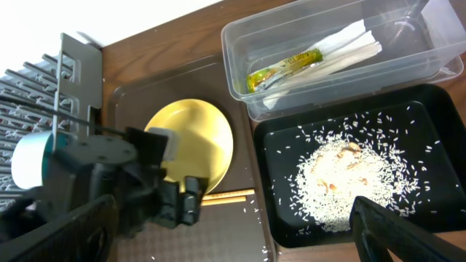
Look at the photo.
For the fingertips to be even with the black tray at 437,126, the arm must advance nine inches.
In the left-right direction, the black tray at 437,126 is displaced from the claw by twelve inches right.
